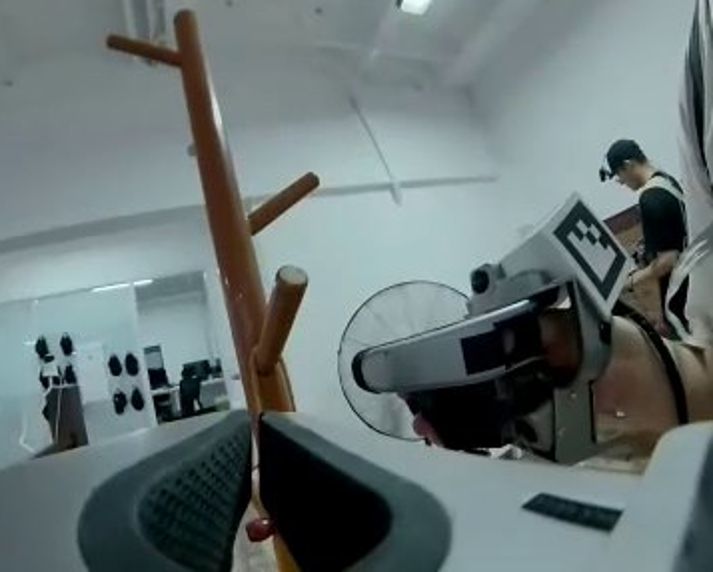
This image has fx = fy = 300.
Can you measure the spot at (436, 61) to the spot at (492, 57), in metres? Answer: Just about 0.61 metres.
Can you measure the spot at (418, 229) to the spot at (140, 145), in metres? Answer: Just about 2.01 metres.
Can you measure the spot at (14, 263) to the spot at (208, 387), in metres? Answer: Just about 3.06 metres.
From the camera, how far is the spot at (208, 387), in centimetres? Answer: 387 centimetres from the camera.
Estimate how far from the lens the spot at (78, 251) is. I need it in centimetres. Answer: Its depth is about 230 centimetres.
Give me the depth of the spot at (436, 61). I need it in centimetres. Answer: I'd estimate 250 centimetres.
